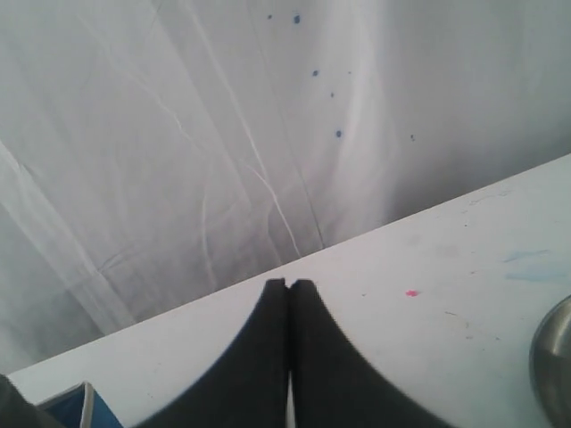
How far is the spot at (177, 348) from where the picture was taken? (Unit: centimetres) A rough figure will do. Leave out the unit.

61

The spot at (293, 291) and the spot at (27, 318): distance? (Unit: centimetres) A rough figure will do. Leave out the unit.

81

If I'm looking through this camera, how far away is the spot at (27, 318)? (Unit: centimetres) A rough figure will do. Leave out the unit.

76

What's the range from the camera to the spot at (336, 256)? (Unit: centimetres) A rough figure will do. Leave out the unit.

67

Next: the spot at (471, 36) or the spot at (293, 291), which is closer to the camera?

spot at (293, 291)

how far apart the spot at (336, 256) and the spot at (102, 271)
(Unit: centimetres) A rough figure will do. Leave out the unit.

39

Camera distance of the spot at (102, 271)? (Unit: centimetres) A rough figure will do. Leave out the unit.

74

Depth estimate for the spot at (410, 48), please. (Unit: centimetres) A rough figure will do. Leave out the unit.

66

